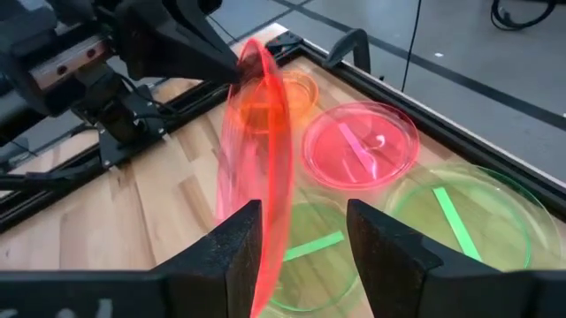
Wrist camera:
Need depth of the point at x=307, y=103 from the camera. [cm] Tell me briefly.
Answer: Approximately 48.5 cm.
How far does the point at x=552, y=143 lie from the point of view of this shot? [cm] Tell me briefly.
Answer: Around 120.8 cm.
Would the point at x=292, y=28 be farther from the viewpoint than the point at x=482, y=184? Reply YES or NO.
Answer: YES
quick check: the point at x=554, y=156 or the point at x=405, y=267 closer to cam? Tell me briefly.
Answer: Going with the point at x=405, y=267.
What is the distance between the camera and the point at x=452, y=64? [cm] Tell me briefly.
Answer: The camera is 168.3 cm from the point at x=452, y=64.
